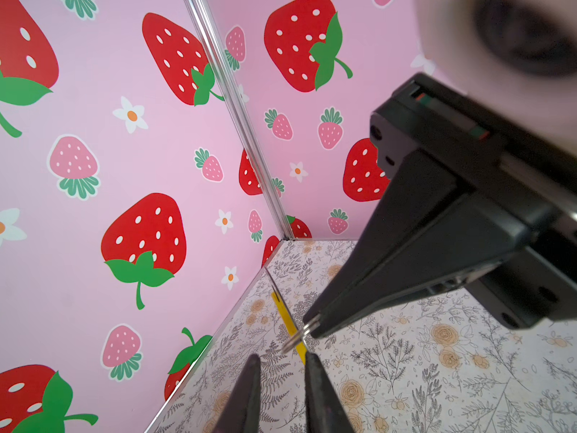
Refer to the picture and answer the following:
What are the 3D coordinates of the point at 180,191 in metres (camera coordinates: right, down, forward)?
(-0.257, -0.054, 0.569)

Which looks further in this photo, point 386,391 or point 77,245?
point 77,245

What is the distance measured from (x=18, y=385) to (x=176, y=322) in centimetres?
24.5

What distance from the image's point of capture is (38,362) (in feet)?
1.149

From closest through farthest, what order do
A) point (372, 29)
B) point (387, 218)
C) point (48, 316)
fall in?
point (387, 218) → point (48, 316) → point (372, 29)

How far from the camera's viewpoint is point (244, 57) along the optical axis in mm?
648

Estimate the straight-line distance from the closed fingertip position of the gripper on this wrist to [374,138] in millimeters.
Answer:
103

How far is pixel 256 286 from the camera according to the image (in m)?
0.683

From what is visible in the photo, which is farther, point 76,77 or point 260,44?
point 260,44

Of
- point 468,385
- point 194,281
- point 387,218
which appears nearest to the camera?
point 387,218

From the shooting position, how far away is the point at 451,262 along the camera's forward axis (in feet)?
0.265

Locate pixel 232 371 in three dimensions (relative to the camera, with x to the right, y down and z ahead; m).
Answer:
(-0.117, 0.300, 0.485)

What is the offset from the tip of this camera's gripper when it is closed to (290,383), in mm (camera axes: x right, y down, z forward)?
(5, 228, 335)

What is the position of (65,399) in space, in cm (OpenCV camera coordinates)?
(-36.3, 27.8, 37.2)

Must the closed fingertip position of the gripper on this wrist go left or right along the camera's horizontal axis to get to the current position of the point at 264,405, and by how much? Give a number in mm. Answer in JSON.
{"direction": "left", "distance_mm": 39}

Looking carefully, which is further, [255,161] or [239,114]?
[255,161]

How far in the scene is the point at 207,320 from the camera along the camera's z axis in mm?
600

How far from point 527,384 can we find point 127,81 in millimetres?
811

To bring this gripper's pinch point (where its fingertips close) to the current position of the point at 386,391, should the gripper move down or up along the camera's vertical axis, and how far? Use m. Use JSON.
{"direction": "down", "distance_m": 0.199}

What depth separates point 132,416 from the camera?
0.444m

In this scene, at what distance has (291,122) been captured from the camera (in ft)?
2.220

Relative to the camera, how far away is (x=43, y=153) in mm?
380

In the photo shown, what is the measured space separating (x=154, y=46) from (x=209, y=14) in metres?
0.180

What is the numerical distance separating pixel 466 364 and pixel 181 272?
1.840ft

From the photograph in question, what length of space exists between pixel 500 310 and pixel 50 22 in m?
0.660

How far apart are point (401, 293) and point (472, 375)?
39.1cm

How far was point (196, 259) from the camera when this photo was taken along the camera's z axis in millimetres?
591
